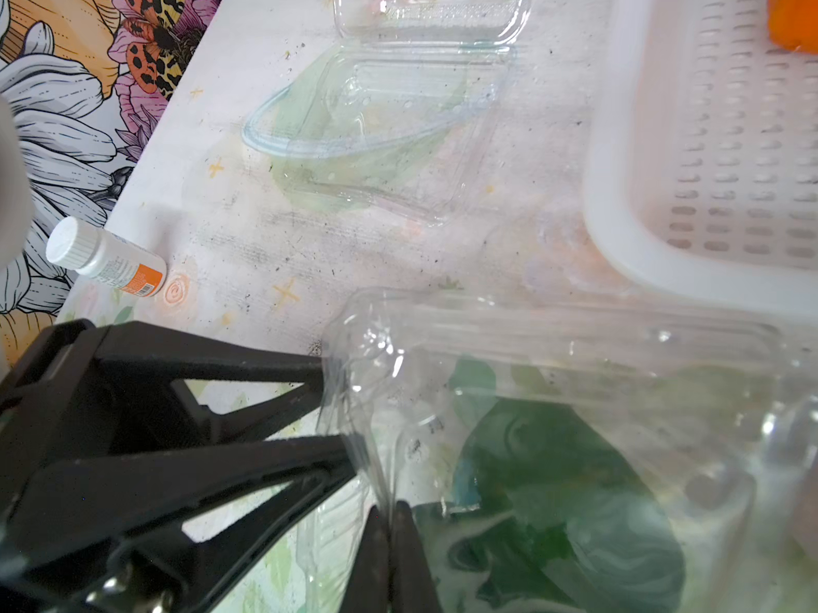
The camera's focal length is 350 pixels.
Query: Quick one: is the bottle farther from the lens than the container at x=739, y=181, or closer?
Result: Farther
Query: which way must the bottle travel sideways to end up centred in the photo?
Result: Right
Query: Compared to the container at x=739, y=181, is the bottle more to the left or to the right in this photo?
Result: Left
